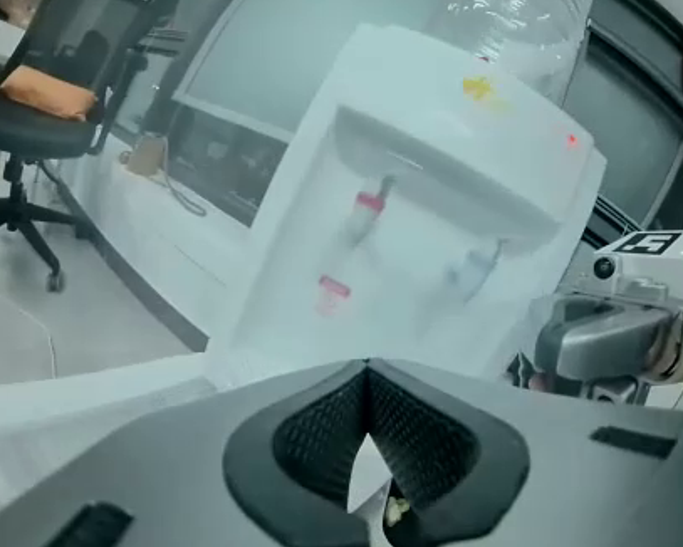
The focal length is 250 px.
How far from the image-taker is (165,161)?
3.227 feet

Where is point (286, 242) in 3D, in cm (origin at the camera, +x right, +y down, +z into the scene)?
(-5.7, -3.1, 25.8)

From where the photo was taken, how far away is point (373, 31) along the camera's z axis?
183 millimetres

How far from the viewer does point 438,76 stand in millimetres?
180

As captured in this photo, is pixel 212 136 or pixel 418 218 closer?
pixel 418 218

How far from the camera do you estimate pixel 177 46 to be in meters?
0.965

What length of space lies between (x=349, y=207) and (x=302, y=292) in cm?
10.5

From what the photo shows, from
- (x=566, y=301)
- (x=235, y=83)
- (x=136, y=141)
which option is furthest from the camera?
(x=235, y=83)

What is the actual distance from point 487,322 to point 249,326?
260 millimetres

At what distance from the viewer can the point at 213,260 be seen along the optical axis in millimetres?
741

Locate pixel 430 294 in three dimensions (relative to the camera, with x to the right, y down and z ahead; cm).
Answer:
(9.3, 2.3, 25.9)

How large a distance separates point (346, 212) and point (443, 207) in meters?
0.100

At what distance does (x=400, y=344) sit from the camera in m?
0.273

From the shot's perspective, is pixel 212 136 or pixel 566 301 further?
pixel 212 136

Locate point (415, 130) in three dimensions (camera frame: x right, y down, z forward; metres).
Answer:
(0.064, -0.125, 0.194)

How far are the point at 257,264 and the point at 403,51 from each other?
255mm

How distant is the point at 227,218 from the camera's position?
0.977 meters

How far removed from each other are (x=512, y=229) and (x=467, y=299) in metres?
0.087

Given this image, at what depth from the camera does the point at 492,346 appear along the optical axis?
240 millimetres

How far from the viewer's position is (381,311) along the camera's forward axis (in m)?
0.270

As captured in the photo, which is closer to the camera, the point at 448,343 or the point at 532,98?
the point at 532,98

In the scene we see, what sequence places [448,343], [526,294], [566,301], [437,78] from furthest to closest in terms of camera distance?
[448,343] → [526,294] → [437,78] → [566,301]

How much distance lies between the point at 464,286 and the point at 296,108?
3.515ft
